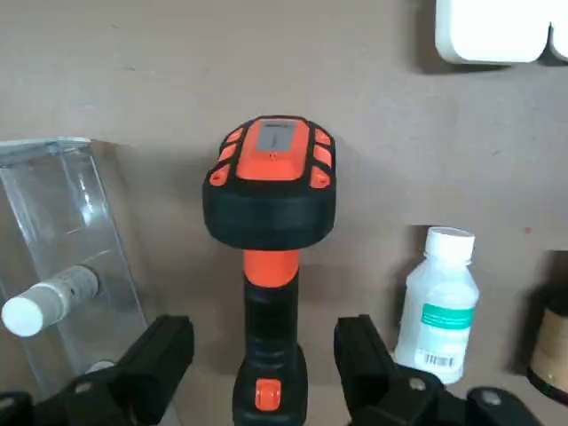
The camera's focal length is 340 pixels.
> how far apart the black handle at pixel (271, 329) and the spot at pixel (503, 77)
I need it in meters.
Approx. 0.219m
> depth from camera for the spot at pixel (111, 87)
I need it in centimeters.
Approx. 24.1cm
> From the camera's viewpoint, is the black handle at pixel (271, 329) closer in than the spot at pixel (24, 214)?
Yep
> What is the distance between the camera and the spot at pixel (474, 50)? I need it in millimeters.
Approx. 195mm
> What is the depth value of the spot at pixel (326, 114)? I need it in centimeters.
Approx. 23.6cm
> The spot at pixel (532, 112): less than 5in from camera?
Nope
